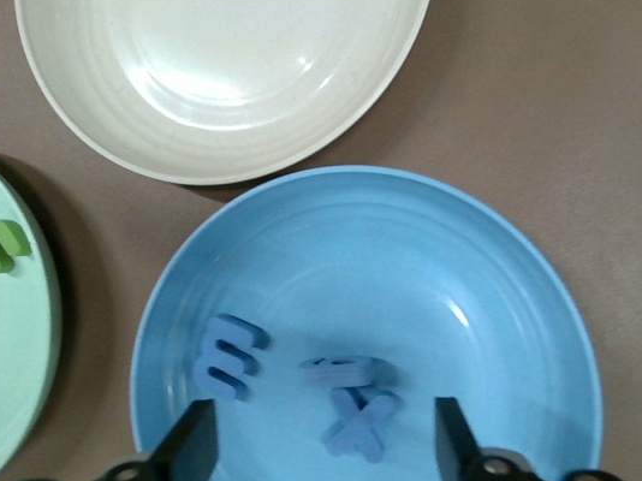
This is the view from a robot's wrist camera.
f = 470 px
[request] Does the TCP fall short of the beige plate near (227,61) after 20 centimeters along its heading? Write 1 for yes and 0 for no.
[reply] 0
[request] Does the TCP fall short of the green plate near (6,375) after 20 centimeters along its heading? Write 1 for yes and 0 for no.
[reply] 0
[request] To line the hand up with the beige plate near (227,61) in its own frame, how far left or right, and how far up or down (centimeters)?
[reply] 5.2 centimeters left and 14.2 centimeters up.
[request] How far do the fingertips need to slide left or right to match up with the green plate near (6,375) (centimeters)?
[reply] 17.4 centimeters left.
